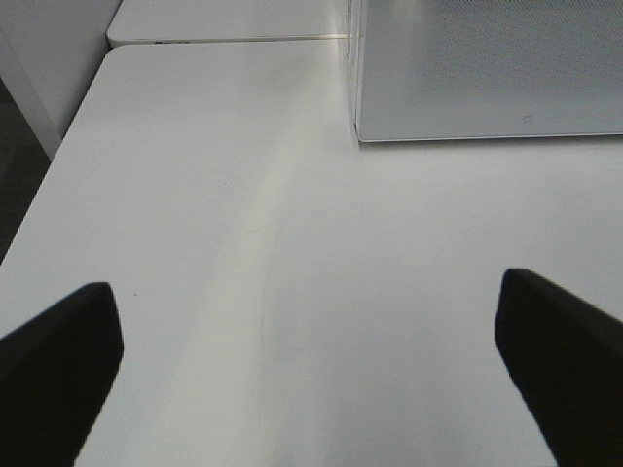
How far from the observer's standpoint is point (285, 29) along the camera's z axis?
719 mm

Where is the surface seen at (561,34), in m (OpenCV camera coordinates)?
(0.225, -0.159, 0.433)

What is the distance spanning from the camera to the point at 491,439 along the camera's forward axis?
337mm

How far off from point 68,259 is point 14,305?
0.058 metres

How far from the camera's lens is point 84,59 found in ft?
2.156

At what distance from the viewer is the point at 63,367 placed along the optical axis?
9.6 centimetres

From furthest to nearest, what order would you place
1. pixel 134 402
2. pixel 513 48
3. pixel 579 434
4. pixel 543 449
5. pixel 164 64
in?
pixel 164 64
pixel 513 48
pixel 134 402
pixel 543 449
pixel 579 434

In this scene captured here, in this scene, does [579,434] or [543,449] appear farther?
[543,449]

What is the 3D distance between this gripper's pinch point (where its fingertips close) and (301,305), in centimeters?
29.5

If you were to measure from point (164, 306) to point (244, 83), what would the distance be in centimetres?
33.6

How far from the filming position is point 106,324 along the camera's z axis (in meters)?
0.114

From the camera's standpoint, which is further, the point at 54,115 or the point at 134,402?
the point at 54,115

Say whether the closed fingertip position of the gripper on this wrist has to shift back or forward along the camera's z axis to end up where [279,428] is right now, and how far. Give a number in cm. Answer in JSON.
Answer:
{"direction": "forward", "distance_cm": 22.6}

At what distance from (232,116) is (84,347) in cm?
50.9

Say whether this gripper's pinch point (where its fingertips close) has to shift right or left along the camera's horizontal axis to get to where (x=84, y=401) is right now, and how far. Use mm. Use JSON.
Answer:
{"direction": "left", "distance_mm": 48}

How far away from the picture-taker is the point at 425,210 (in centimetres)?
47.5

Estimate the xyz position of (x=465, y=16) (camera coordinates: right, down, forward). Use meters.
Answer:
(0.135, -0.169, 0.418)

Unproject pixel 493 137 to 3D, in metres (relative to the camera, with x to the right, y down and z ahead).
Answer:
(0.199, -0.081, 0.523)

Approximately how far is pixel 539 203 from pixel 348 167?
0.636 feet

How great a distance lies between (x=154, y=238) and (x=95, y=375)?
1.227ft

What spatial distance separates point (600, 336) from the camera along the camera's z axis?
86 millimetres

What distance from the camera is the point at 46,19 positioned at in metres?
0.568

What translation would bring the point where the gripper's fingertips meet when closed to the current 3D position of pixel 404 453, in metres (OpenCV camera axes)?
(0.065, 0.134, 0.212)

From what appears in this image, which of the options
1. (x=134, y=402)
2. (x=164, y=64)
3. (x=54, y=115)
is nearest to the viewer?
(x=134, y=402)

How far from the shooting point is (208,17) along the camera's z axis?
2.472 ft

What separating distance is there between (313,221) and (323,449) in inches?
8.19
